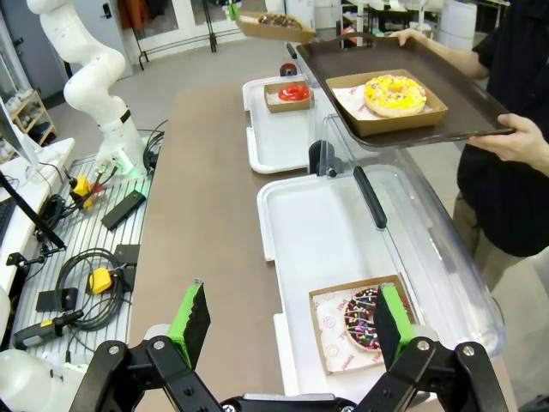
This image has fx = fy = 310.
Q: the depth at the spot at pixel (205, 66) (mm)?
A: 3239 millimetres.
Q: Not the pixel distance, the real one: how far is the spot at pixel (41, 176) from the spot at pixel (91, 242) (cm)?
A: 44.9 centimetres.
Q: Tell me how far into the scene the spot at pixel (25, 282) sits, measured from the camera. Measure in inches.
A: 28.2 inches.
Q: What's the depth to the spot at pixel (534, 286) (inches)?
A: 48.2 inches.
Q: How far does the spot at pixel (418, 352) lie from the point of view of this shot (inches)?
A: 3.4 inches.
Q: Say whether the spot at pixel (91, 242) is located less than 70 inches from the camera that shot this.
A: Yes.
